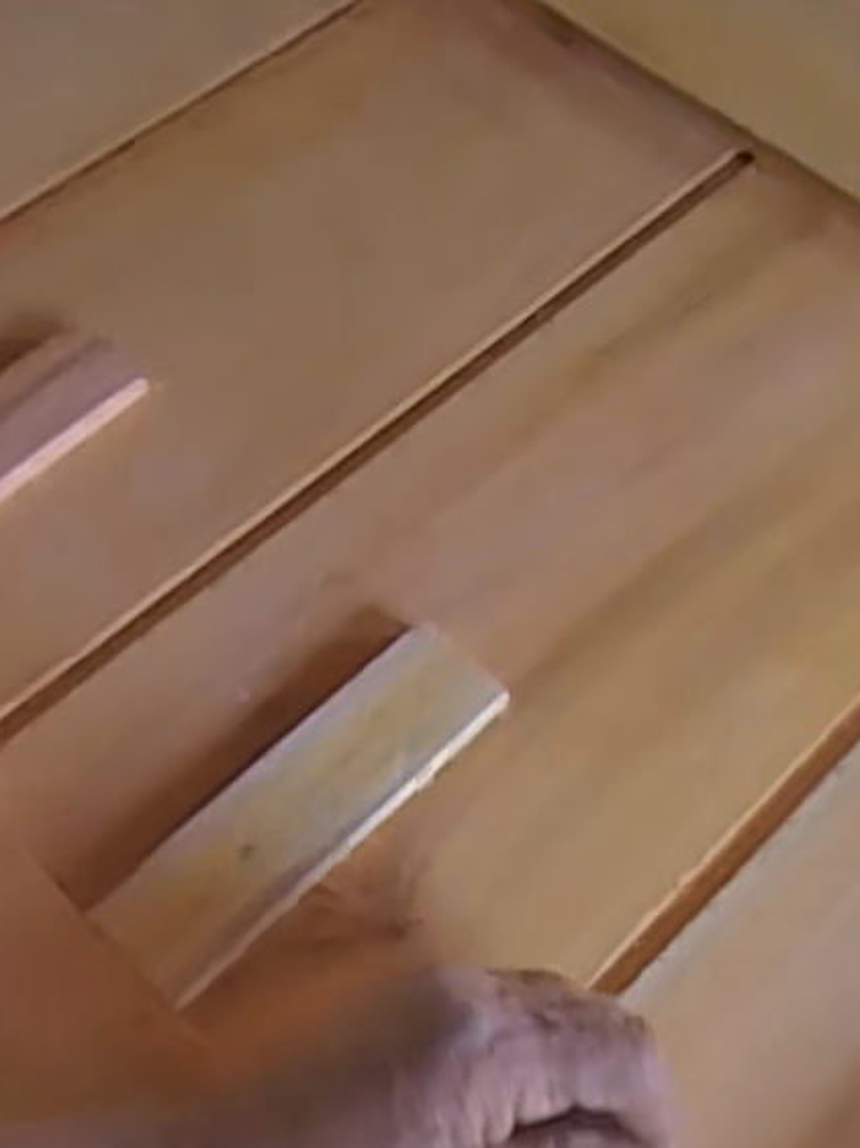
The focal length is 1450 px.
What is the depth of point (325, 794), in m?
0.49
